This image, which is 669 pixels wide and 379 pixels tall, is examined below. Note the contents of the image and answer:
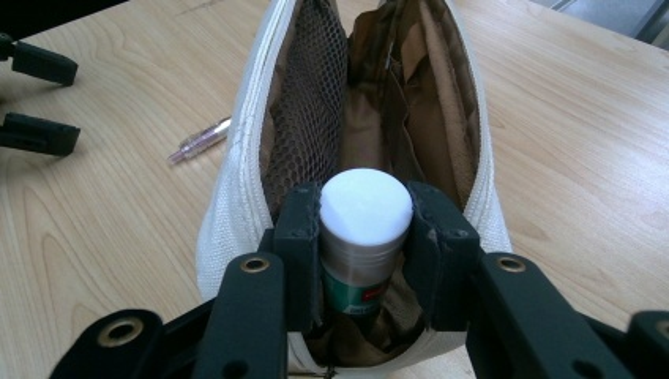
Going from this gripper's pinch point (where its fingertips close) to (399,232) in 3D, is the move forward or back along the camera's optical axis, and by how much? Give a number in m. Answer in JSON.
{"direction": "back", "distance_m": 0.026}

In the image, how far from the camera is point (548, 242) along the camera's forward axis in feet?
0.652

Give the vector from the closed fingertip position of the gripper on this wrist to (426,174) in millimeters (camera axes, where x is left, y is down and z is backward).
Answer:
(-31, -13, -34)

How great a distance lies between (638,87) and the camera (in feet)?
0.902

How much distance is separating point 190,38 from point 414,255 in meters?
0.343

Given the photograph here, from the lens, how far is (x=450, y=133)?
125 millimetres

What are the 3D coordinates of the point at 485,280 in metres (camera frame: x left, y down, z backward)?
(-0.030, 0.018, -0.069)

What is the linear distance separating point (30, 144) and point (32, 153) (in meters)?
0.038

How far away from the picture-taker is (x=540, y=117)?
0.846ft

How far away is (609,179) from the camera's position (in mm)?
223

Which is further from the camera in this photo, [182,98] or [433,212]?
[182,98]

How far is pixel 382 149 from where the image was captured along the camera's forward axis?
0.240 meters

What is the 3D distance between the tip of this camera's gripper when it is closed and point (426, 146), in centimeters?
5.3

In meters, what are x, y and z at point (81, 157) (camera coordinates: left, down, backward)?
(0.186, -0.024, -0.251)

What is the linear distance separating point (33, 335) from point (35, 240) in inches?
2.45

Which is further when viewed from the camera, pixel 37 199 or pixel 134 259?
pixel 37 199

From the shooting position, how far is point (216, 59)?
1.037ft

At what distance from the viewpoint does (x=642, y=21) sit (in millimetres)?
1218

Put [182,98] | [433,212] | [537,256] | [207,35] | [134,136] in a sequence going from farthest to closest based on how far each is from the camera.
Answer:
[207,35]
[182,98]
[134,136]
[537,256]
[433,212]

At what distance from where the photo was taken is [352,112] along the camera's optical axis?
0.264 metres

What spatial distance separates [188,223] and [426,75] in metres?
0.163

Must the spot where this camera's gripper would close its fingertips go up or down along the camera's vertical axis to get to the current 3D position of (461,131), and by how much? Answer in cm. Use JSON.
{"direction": "up", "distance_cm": 2.7}

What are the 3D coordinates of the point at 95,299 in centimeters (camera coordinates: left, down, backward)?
(13.2, 6.1, -18.8)

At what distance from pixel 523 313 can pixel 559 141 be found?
9.23 inches

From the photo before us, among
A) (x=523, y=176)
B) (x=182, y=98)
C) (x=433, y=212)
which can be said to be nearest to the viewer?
(x=433, y=212)

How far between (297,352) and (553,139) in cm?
24.1

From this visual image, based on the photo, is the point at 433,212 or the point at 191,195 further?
the point at 191,195
